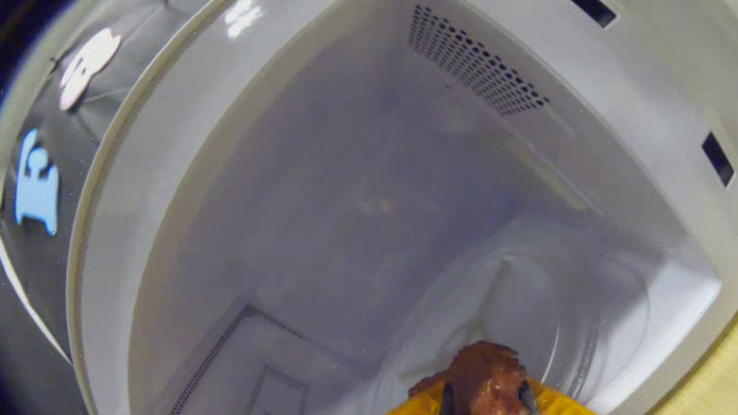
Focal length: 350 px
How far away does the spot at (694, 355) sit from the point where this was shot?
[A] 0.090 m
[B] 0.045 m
A
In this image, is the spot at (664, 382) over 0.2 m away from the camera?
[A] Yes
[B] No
B
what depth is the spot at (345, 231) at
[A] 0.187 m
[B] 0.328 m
B
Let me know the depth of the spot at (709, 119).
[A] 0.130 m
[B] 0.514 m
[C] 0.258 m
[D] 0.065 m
D
